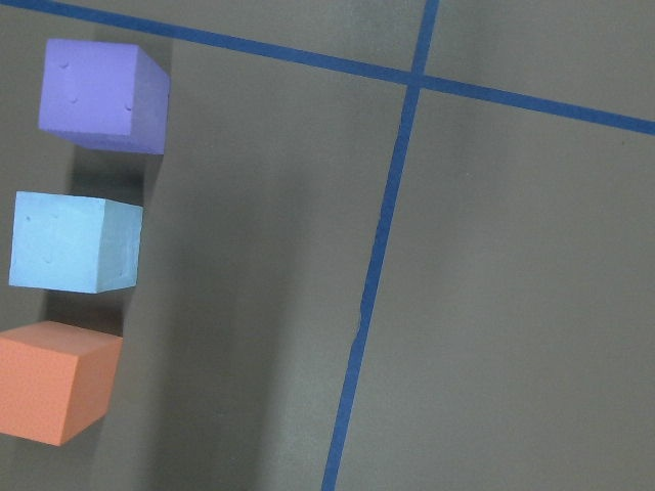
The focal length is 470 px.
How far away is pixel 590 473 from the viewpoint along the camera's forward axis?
1.183 feet

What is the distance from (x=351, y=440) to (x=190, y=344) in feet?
0.475

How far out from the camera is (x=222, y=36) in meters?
0.366

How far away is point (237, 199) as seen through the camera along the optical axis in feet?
1.202

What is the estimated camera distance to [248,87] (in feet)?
1.201

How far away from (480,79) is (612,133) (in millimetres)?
109

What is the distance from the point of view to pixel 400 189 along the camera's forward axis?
364 mm

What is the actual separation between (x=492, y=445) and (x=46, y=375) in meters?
0.321

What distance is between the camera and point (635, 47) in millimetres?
361

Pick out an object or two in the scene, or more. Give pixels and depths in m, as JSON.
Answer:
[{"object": "blue block", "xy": [75, 241], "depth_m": 0.304}]

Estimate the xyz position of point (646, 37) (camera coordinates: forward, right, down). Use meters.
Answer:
(0.361, 0.245, -0.159)

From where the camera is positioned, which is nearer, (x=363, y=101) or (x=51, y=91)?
(x=51, y=91)

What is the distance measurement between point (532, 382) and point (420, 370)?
0.284 feet

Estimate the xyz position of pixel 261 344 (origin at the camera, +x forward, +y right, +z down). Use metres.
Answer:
(0.366, -0.051, 0.078)

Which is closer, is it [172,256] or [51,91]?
[51,91]

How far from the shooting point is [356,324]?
0.364 m

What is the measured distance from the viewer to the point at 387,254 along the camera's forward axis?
0.364 m
